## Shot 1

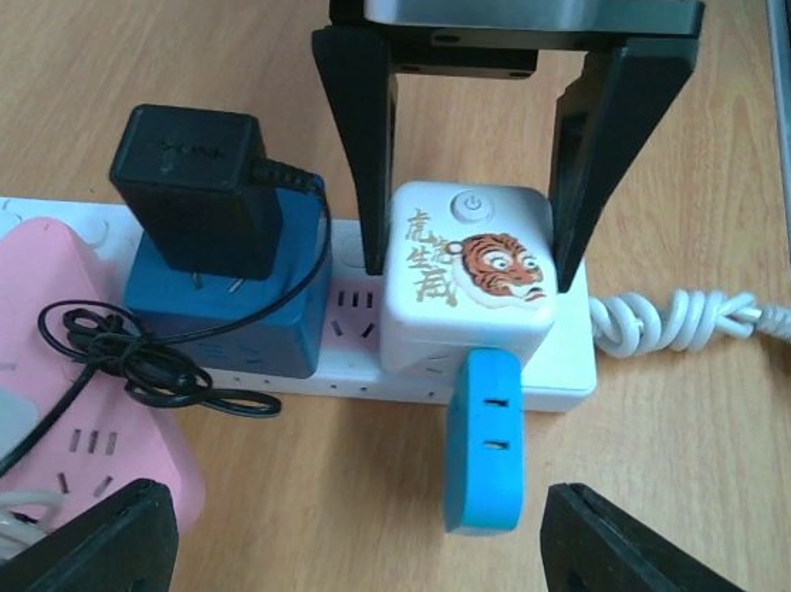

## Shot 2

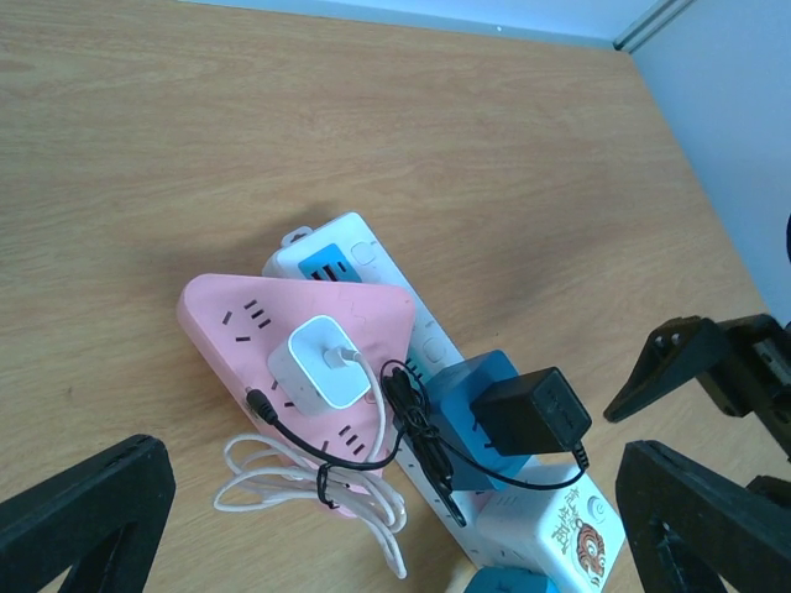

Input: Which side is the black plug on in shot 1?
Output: left
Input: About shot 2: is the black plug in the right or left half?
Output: right
